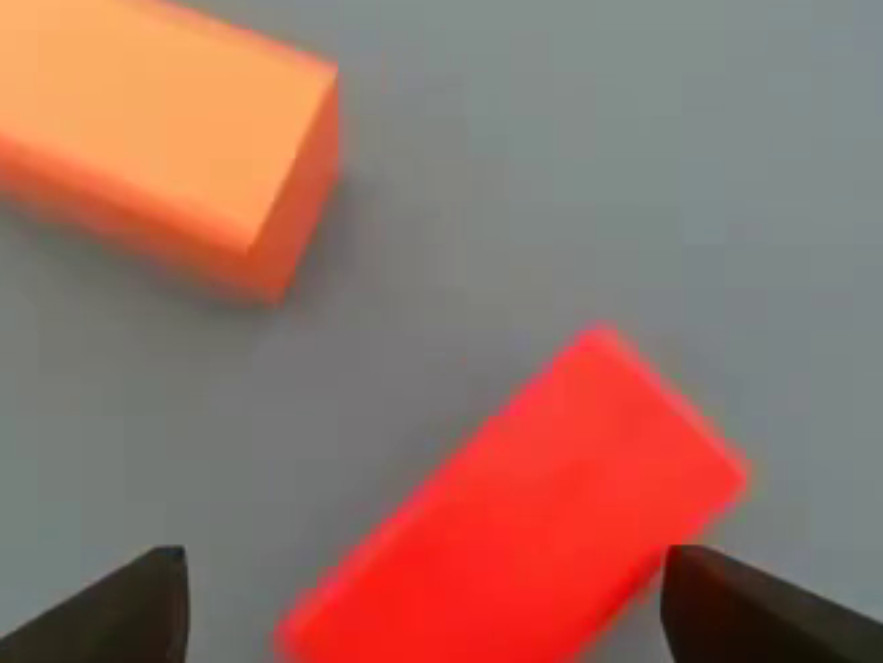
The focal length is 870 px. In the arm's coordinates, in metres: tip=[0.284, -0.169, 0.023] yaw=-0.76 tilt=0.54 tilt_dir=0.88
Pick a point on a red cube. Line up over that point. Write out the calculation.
Red cube: pixel (460, 610)
Where the gripper would land: (423, 581)
Offset right in the image: about 0.005 m
Offset up in the image: about -0.004 m
Image right, in the arm's axes = (cos(yaw), sin(yaw)) = (cos(-0.76), sin(-0.76)) = (0.725, -0.689)
Image up, in the arm's axes = (-sin(yaw), cos(yaw)) = (0.689, 0.725)
Move = offset right * image right + offset up * image up = 0.005 * (0.725, -0.689) + (-0.004) * (0.689, 0.725) = (0.001, -0.006) m
New position = tip + move = (0.284, -0.169) + (0.001, -0.006) = (0.285, -0.175) m
Length of the move = sqrt(0.001^2 + (-0.006)^2) = 0.006 m
Already lined up (within 0.02 m)? 0.006 < 0.02, so yes
